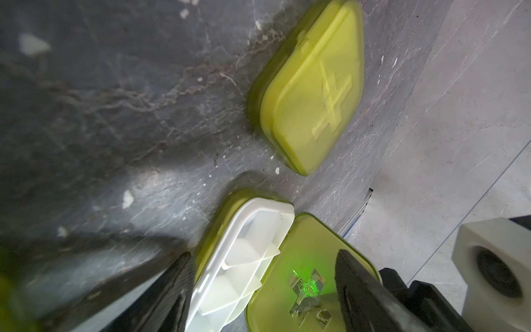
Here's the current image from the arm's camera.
Q1. How far forward until the jaws are level with the cross-marked lid seen at (305,96)? No need to be exact.
A1. Roughly 2 cm.

Q2. Is the cross-marked lid seen at (305,96) leftwards compared to the claw?
A2. No.

